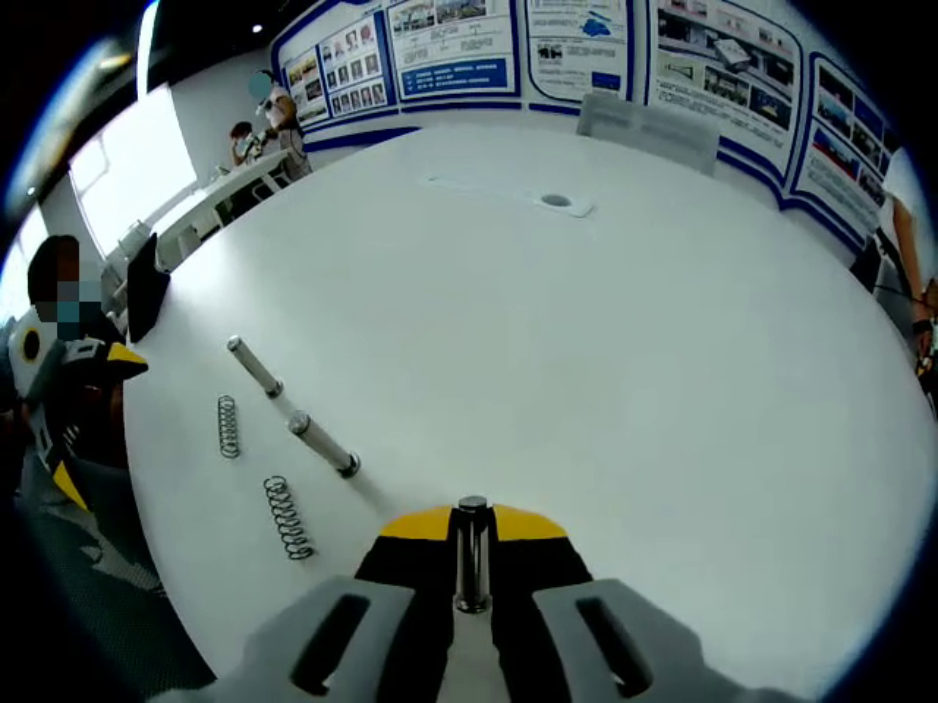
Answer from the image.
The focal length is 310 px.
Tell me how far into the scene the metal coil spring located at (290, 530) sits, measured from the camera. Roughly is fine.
The scene depth at the metal coil spring located at (290, 530) is 14 cm.
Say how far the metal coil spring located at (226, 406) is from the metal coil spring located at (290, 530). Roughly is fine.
Between the metal coil spring located at (226, 406) and the metal coil spring located at (290, 530), the distance is 12 cm.
